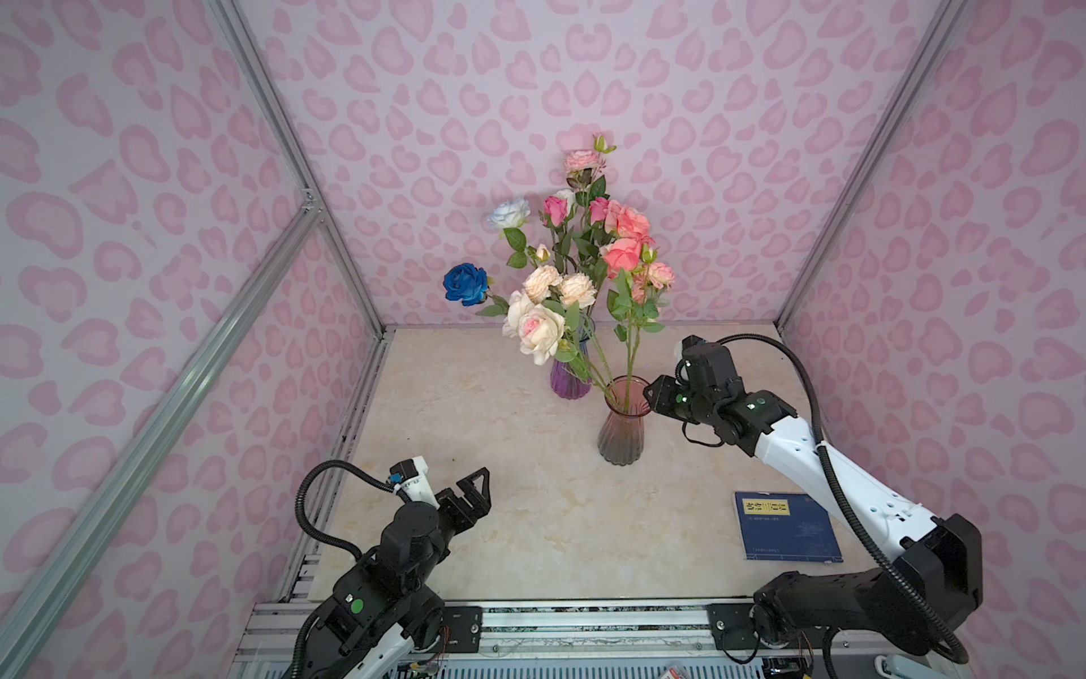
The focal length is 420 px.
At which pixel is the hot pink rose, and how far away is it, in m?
(597, 208), 0.828 m
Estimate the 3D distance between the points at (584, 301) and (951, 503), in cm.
74.6
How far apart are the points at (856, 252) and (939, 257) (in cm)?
21.4
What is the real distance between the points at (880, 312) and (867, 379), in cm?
15.0
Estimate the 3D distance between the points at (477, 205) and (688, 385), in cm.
63.7
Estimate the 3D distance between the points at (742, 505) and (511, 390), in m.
0.59
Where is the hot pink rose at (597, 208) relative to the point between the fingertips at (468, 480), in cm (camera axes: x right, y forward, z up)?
23.7, 7.1, 51.1
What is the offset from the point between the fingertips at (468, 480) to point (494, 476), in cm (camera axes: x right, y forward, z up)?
1.8, 19.1, -4.6
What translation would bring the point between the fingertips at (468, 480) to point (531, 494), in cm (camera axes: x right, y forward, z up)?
10.2, 15.7, -7.5
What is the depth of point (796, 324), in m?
1.22
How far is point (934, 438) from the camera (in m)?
0.78
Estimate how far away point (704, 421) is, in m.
0.65
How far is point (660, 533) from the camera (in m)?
0.86
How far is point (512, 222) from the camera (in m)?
0.80
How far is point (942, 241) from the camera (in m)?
0.76
